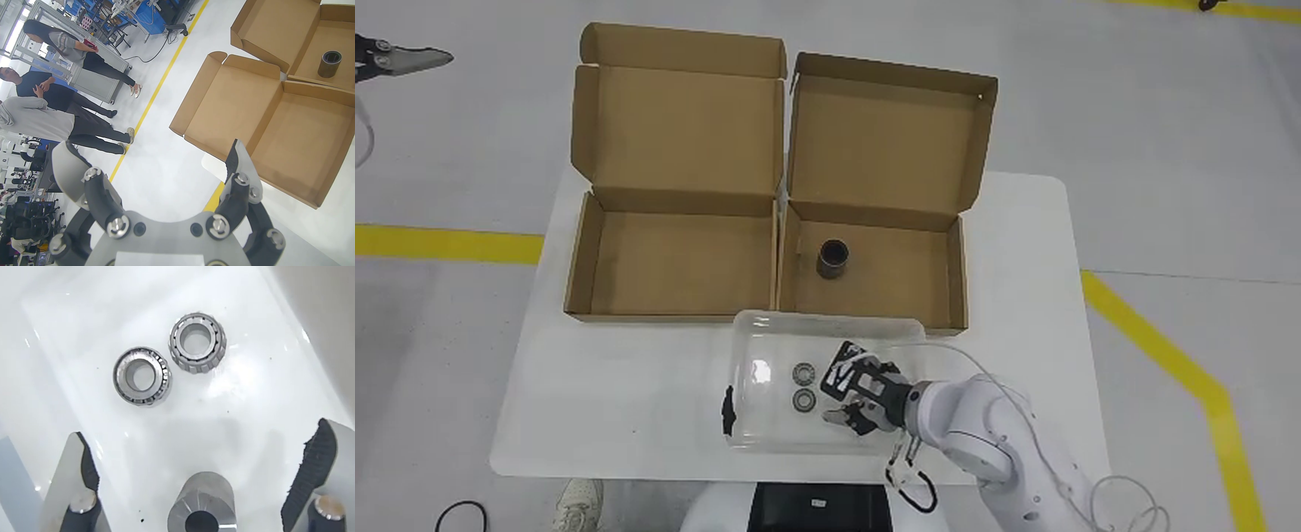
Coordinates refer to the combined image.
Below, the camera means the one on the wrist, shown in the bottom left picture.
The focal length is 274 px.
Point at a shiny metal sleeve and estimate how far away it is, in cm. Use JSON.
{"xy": [204, 517], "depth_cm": 14.8}
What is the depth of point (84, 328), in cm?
19.7
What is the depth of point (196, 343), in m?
0.18
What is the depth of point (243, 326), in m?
0.18
